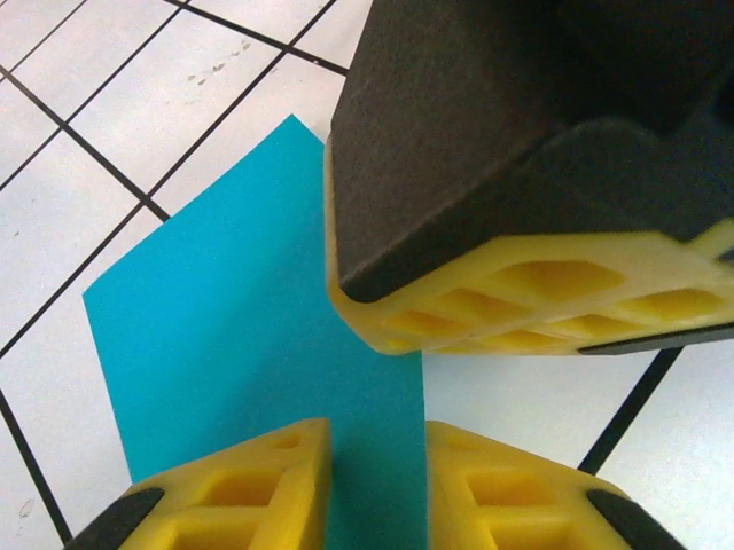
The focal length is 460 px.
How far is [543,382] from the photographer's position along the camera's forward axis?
12.4cm

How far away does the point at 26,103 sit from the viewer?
28.1 cm

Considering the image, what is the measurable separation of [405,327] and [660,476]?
0.086 meters

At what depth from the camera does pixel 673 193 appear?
0.031m

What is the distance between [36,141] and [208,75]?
0.115 metres

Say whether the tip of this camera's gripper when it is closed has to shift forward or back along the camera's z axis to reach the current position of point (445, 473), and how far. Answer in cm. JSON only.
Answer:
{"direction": "back", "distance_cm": 2.5}

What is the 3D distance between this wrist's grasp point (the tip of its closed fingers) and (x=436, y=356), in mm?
48

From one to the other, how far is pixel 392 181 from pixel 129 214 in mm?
196

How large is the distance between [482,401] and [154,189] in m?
0.172

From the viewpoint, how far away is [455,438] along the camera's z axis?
0.266 feet

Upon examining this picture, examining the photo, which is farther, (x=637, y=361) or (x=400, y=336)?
(x=637, y=361)

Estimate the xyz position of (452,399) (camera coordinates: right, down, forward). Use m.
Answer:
(0.025, 0.035, 0.130)

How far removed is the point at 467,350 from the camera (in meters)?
0.079

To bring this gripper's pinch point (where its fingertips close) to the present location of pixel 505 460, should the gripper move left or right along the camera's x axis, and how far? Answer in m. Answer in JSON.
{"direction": "right", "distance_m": 0.021}

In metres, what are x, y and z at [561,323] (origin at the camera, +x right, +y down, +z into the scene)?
(0.027, 0.006, 0.063)

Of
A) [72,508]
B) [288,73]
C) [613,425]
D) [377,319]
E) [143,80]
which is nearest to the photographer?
[377,319]

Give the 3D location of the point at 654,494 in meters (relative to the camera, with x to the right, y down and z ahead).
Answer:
(0.069, 0.051, 0.107)

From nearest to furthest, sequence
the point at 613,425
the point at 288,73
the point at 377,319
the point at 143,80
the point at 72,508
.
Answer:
the point at 377,319, the point at 613,425, the point at 72,508, the point at 288,73, the point at 143,80

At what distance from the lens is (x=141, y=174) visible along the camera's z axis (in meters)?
0.216

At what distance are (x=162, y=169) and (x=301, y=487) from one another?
0.625 feet

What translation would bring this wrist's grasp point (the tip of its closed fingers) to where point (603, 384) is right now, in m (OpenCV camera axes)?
(0.062, -0.006, 0.026)

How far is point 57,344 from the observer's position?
0.618 feet

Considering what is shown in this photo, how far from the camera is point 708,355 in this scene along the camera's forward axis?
0.375 feet

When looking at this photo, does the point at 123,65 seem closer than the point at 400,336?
No

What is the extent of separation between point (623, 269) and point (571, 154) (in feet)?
0.057

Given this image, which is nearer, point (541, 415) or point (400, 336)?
point (400, 336)

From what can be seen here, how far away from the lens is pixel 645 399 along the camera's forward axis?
11.5cm
